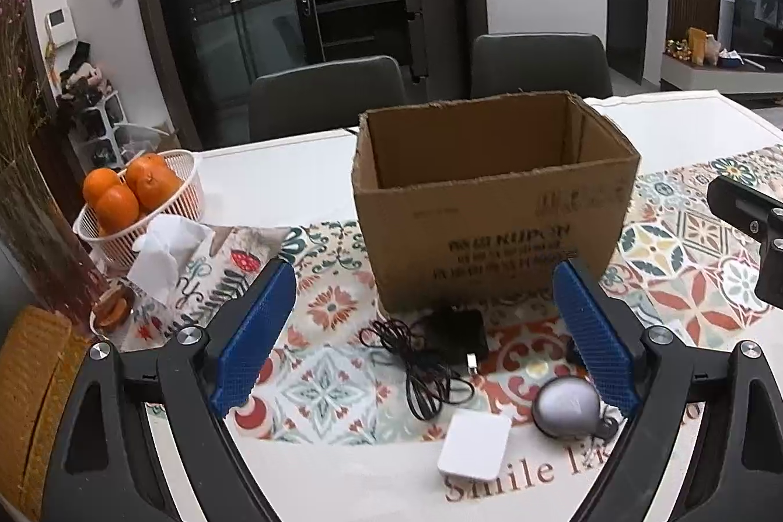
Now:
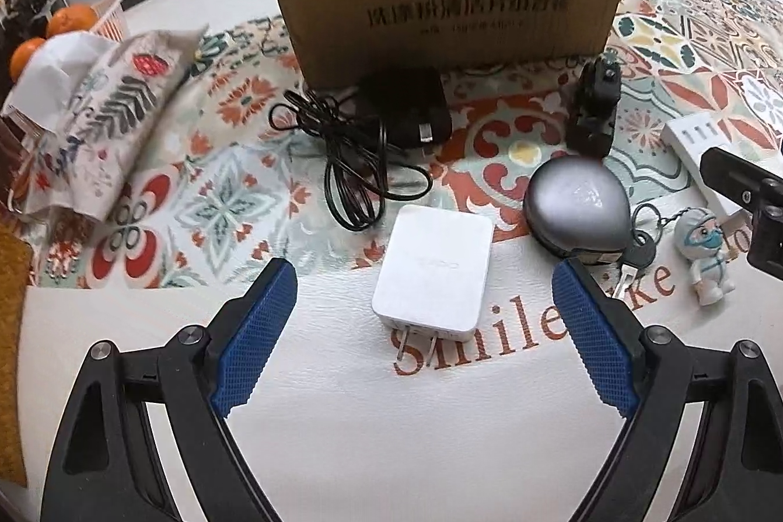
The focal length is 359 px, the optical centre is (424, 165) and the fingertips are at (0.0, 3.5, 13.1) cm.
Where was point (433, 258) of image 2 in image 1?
[473, 440]
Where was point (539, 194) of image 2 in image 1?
[542, 403]
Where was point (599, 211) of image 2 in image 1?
[578, 415]
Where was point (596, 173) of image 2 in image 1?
[580, 388]
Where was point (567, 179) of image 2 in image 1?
[561, 394]
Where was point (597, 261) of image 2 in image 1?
[575, 439]
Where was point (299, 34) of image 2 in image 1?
[382, 280]
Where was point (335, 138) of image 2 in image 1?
[411, 361]
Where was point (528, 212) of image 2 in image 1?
[534, 413]
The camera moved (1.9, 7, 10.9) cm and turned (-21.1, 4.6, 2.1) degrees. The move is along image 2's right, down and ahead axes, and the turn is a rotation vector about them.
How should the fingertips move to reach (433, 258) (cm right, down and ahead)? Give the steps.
In image 1: (473, 440)
Lens distortion: too large to triangulate
Depth ≈ 14.6 cm
Right of the camera = (x - centre x) * depth / focal length = (433 - 424) * 14.6 / 359 = 0.4 cm
Down from the camera = (y - centre y) * depth / focal length = (258 - 165) * 14.6 / 359 = 3.8 cm
Offset = (right, down, depth) - fingertips = (0.4, 3.8, 14.6) - (0.0, 3.5, 13.1) = (0.4, 0.3, 1.5) cm
Would closing now pinch that exact spot? maybe
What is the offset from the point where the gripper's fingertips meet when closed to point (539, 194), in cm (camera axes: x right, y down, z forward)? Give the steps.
In image 1: (542, 403)
Lens distortion: too large to triangulate
Depth ≈ 15.9 cm
Right of the camera ≈ 5.3 cm
Down from the camera ≈ 1.3 cm
Offset = (right, down, depth) - fingertips = (5.3, 1.3, 15.9) - (0.0, 3.5, 13.1) = (5.3, -2.2, 2.8) cm
Would closing now pinch that exact spot? no
